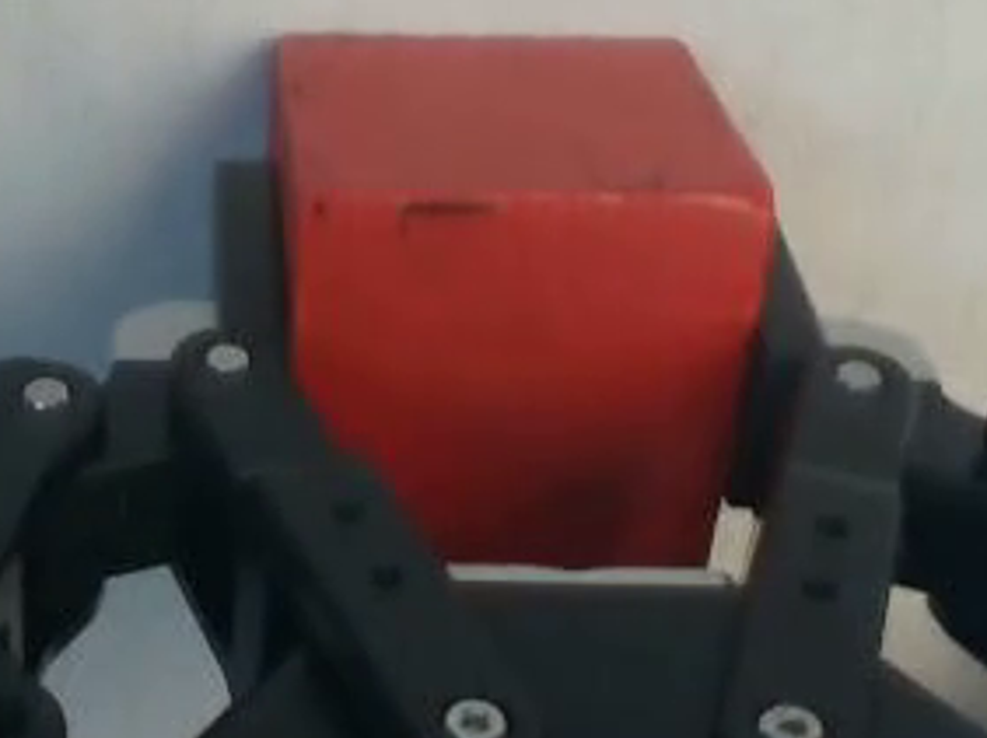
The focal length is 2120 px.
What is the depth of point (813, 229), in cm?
27.7
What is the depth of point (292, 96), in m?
0.240
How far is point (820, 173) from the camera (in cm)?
27.2
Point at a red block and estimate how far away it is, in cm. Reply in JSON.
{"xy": [526, 225], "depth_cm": 20.3}
